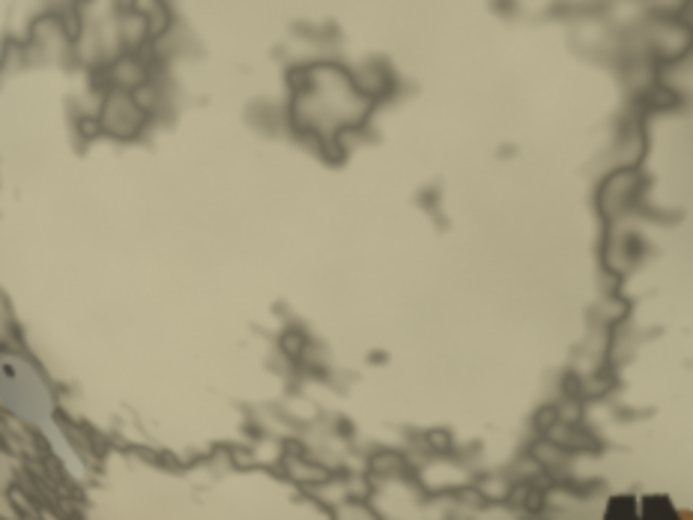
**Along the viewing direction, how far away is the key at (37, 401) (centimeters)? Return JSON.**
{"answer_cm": 17.3}

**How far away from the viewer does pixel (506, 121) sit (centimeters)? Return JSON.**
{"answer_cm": 11.8}

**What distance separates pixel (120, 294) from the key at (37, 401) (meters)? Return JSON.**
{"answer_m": 0.044}

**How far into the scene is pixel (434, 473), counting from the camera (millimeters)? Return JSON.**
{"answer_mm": 155}

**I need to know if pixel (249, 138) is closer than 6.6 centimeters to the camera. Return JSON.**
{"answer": false}

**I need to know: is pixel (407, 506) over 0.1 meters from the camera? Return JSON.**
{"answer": true}

